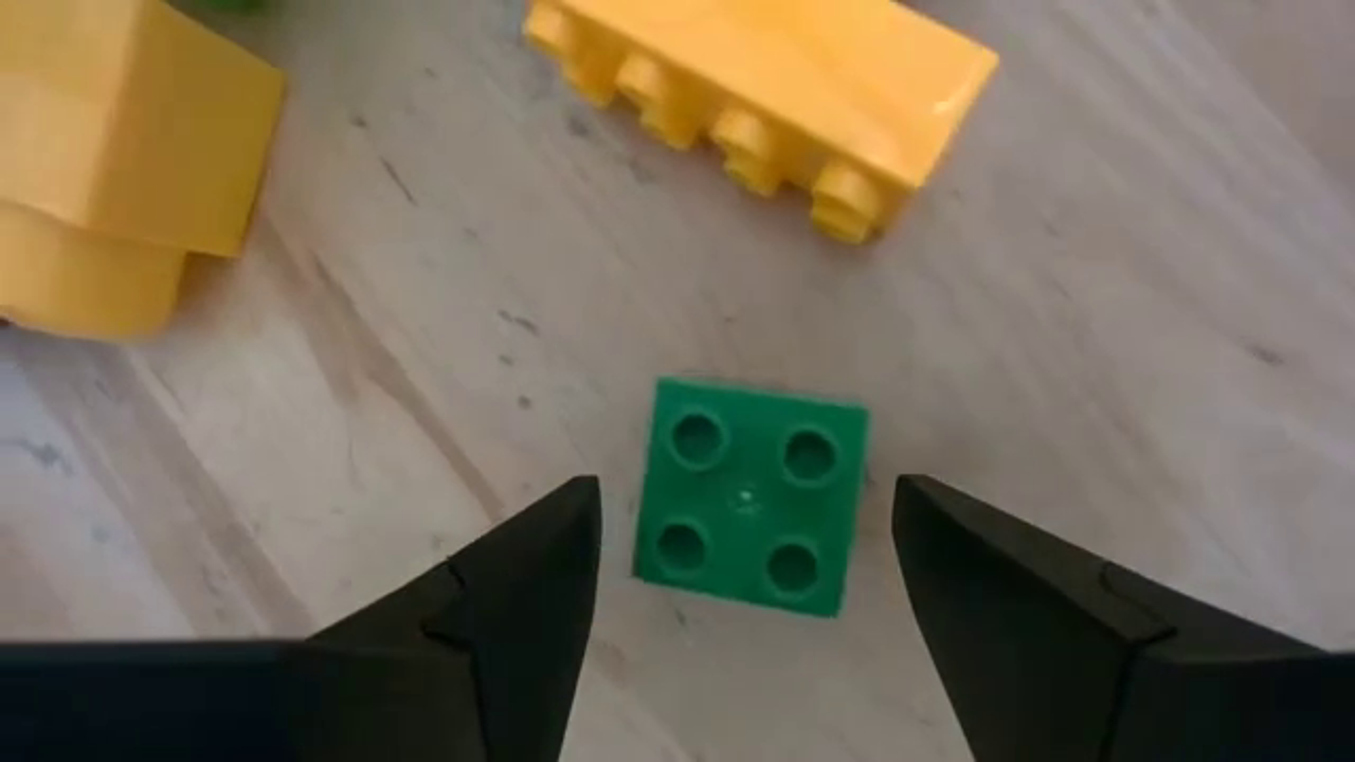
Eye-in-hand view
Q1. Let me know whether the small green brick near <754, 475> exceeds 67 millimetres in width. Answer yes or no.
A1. No

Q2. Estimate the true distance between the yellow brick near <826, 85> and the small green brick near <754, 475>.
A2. 54 millimetres

